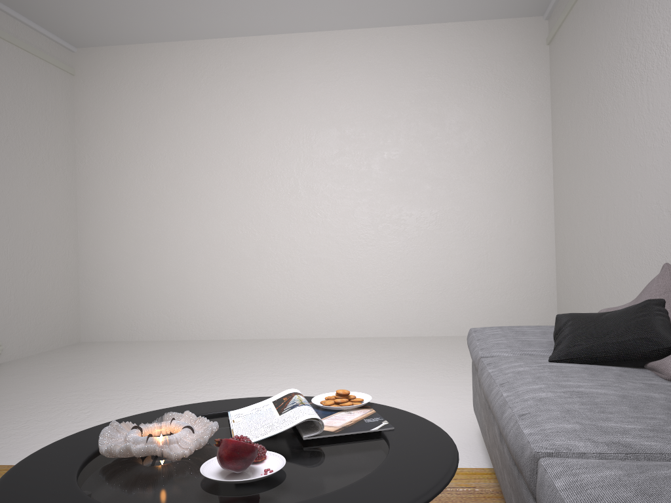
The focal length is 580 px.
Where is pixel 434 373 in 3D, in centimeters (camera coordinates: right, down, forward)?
(54, 87, 414)

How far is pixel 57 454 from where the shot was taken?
127 cm

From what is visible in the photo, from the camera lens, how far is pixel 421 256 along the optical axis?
5981mm

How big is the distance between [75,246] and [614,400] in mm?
6067

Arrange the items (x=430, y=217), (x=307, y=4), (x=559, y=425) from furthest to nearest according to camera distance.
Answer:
(x=430, y=217), (x=307, y=4), (x=559, y=425)

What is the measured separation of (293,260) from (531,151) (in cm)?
268

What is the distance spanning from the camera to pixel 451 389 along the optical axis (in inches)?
144

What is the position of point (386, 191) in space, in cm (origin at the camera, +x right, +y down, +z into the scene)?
(29, -63, 602)

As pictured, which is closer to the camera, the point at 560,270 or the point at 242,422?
the point at 242,422

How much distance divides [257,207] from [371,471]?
521 centimetres

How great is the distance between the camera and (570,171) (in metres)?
5.19

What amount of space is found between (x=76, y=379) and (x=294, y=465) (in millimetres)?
3737

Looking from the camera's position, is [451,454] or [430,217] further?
[430,217]

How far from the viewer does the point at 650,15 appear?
3368 millimetres

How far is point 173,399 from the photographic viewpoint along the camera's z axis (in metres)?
3.60

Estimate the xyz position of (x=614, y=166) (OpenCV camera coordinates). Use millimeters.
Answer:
(1783, -596, 4050)

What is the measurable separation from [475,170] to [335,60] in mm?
1860

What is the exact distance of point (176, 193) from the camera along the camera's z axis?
6.24m

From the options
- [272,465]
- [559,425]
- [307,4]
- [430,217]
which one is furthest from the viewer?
[430,217]

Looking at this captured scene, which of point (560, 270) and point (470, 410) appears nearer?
point (470, 410)

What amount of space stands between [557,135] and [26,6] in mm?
5074

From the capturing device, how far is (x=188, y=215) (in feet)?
20.4

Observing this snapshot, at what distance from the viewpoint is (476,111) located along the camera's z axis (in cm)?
592
